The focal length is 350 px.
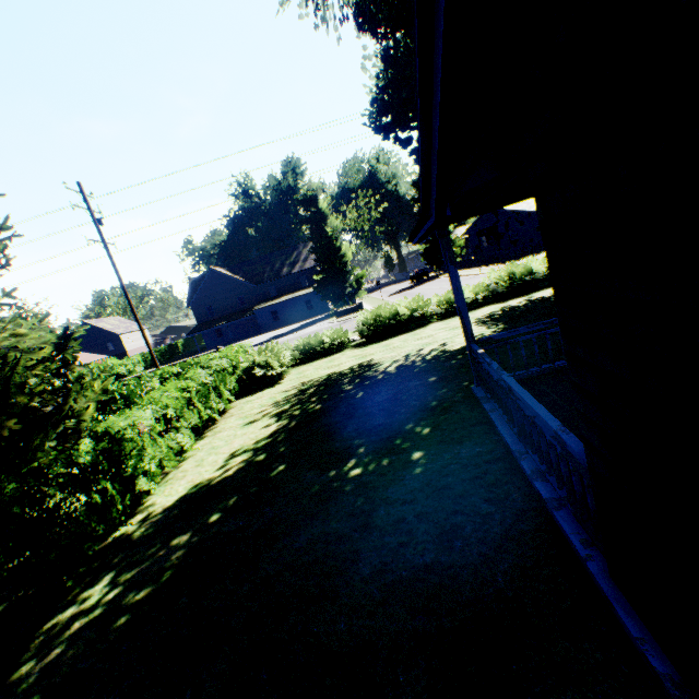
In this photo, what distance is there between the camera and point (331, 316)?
40.9 meters

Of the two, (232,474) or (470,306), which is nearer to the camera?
(232,474)

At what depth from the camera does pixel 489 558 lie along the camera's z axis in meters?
3.66

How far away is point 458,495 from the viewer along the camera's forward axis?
4742 millimetres

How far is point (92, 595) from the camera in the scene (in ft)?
16.7

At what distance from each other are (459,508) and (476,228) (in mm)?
50284

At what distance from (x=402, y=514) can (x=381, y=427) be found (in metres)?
2.88

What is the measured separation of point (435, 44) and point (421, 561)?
14.6 ft

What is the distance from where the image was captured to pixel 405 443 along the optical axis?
6.54 meters

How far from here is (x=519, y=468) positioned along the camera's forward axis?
4.90 m

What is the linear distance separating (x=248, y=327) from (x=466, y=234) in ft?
116

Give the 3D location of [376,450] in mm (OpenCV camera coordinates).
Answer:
(508, 1920, 6641)

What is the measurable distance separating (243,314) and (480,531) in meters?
50.0

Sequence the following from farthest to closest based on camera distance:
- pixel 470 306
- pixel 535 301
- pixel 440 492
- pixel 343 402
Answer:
1. pixel 470 306
2. pixel 535 301
3. pixel 343 402
4. pixel 440 492

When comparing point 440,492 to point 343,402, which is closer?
point 440,492

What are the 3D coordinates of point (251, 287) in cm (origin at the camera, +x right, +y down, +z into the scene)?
(-1482, -936, 5300)

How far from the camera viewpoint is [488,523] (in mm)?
4113

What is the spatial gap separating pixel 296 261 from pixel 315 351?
39554 mm

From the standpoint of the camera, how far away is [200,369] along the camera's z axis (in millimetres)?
12805

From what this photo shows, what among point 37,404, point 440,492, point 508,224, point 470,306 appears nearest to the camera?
point 440,492

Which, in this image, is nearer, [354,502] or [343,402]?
[354,502]

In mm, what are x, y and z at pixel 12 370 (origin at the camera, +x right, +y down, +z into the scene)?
(-5856, 370, 6074)

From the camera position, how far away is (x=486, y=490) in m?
4.66
